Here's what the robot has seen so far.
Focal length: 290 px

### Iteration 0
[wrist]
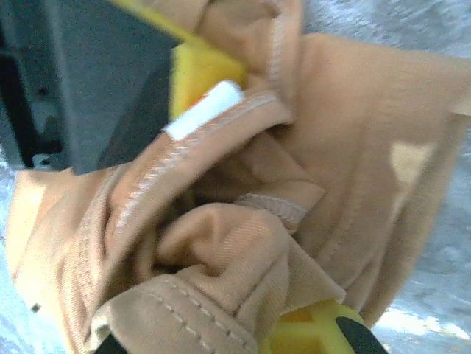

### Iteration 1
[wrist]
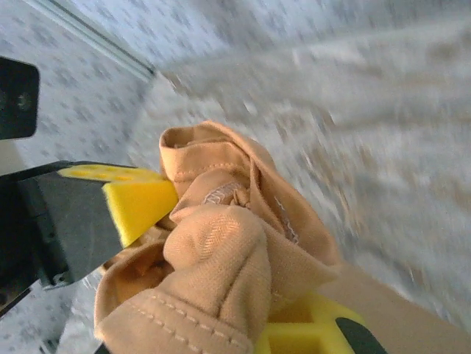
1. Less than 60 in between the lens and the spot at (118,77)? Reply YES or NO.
YES
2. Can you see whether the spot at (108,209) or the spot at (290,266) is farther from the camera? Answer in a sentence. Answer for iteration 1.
Of the spot at (108,209) and the spot at (290,266), the camera is farther from the spot at (108,209).
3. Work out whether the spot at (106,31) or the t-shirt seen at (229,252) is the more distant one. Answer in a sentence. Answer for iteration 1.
Ranking the spot at (106,31) and the t-shirt seen at (229,252) by depth, the farther comes out as the spot at (106,31).
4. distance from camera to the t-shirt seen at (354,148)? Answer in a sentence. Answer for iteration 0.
By my estimate, the t-shirt seen at (354,148) is 3.9 in from the camera.
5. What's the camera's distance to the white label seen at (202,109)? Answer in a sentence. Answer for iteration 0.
The distance between the camera and the white label seen at (202,109) comes out to 3.5 in.
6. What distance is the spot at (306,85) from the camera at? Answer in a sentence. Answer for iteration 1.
By my estimate, the spot at (306,85) is 17.7 in from the camera.
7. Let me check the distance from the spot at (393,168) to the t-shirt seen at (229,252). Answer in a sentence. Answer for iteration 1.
Taking depth into account, the spot at (393,168) and the t-shirt seen at (229,252) are 13.1 in apart.
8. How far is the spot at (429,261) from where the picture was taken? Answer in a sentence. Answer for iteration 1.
Along the camera's viewing axis, the spot at (429,261) is 11.7 in out.
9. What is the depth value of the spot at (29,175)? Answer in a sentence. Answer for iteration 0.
The estimated depth of the spot at (29,175) from the camera is 5.7 in.
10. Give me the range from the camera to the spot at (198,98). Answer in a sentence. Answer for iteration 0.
Looking through the camera, the spot at (198,98) is about 3.7 in away.
